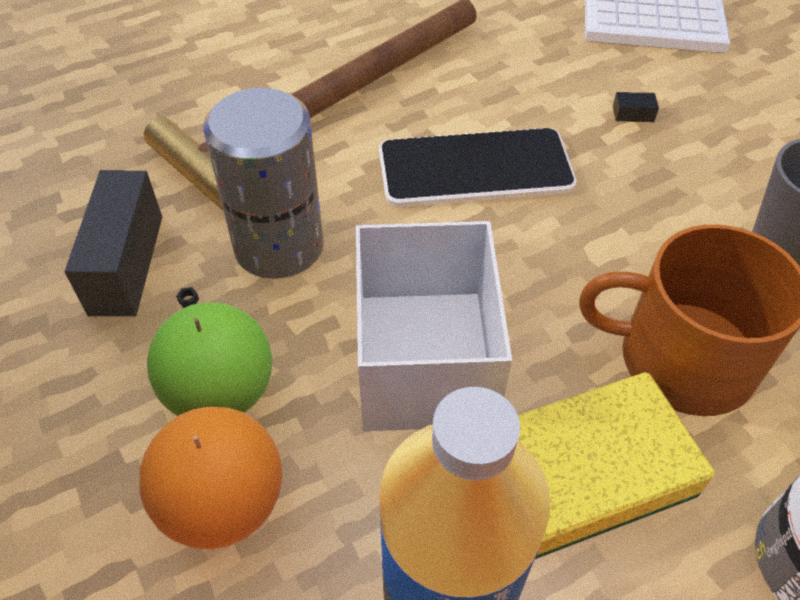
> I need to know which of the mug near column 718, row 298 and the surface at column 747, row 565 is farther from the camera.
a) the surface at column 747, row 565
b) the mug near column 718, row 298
b)
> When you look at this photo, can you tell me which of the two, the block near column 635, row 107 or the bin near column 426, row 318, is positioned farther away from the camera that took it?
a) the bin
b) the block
b)
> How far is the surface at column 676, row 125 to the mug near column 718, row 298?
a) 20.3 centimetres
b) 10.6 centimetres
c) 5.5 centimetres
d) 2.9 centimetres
a)
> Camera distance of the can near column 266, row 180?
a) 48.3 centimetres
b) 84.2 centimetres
a)
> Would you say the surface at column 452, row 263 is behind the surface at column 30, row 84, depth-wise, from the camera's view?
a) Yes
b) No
b)
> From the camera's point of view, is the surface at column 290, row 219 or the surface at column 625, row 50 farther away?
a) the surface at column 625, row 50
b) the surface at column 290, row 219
a)
